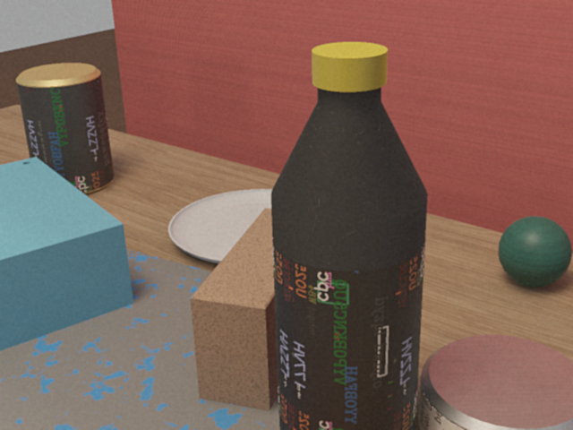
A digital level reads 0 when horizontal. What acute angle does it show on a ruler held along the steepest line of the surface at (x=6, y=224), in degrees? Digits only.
0

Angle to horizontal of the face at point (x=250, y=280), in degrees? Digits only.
0

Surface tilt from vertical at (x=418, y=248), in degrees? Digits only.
1

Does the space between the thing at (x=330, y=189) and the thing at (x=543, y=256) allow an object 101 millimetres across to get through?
yes

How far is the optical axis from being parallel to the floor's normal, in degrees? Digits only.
66

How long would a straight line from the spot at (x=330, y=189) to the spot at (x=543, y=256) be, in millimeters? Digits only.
255

